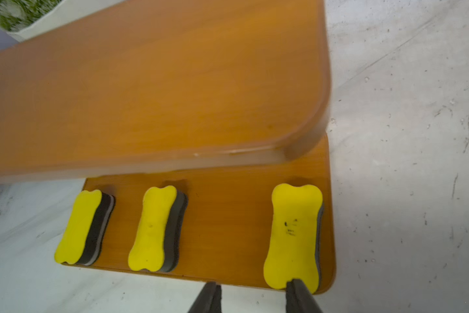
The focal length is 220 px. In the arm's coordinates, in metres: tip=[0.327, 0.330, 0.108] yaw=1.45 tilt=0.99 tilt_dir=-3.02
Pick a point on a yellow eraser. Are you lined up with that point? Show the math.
Yellow eraser: pixel (292, 260)
Where the gripper would land, going straight down: (282, 292)
Gap right in the picture ≈ 0.008 m
Gap up in the picture ≈ 0.018 m
Picture right, in the arm's axes = (cos(yaw), sin(yaw)) = (cos(1.45), sin(1.45)) = (0.121, 0.993)
Picture up, in the arm's axes = (-sin(yaw), cos(yaw)) = (-0.993, 0.121)
Move = gap right × picture right + gap up × picture up = 0.008 × (0.121, 0.993) + 0.018 × (-0.993, 0.121) = (-0.017, 0.010) m
Target = tip + move = (0.327, 0.330) + (-0.017, 0.010) = (0.310, 0.340) m
Length of the move = √((-0.017)² + 0.010²) = 0.01972 m
Lined up (within 0.02 m)? 0.01972 < 0.02, so yes
